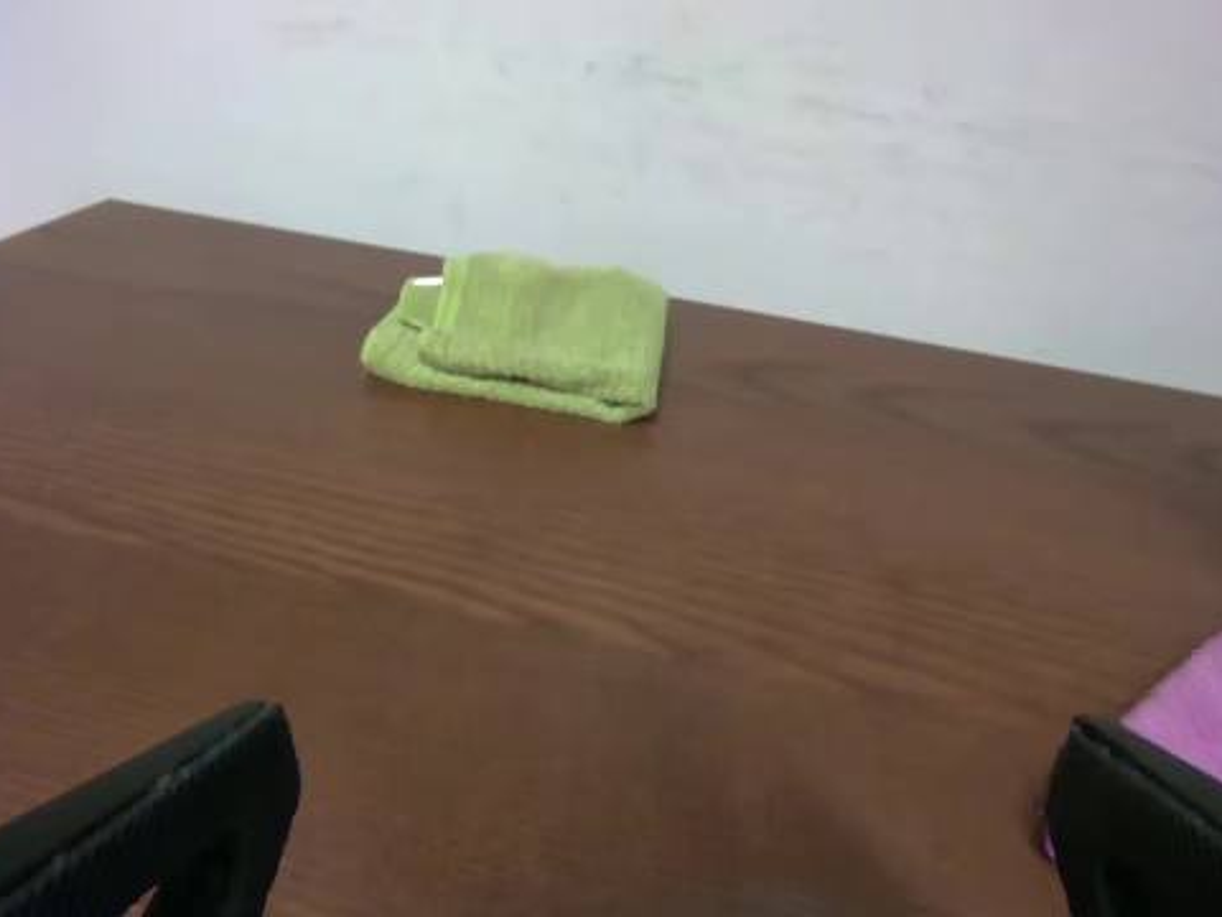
Give me the longest visible dimension of the cloth at pixel (535,334).
15.9 cm

Distance of the cloth at pixel (535,334) from the lens?
48.0 cm

